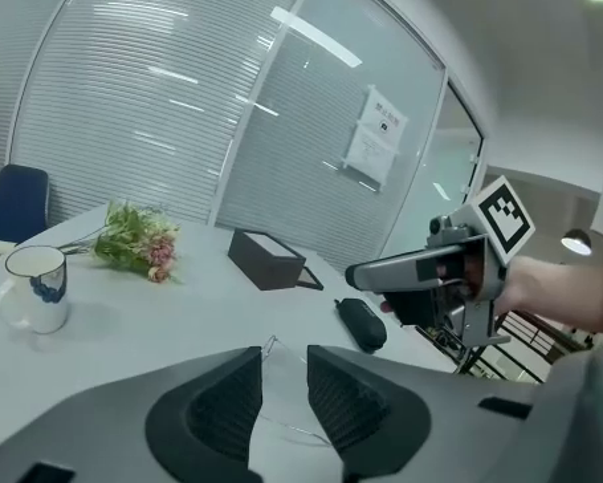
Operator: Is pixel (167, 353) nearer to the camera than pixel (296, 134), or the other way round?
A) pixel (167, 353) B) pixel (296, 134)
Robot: A) pixel (167, 353)
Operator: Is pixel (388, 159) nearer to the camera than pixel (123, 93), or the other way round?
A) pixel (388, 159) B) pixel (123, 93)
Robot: B) pixel (123, 93)
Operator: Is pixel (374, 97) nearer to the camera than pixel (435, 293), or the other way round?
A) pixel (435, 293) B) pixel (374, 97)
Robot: A) pixel (435, 293)
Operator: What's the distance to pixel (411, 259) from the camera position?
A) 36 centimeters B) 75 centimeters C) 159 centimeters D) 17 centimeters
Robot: D) 17 centimeters
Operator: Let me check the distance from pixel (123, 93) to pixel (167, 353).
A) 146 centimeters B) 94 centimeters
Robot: B) 94 centimeters
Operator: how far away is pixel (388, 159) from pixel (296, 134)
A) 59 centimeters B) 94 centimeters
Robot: A) 59 centimeters
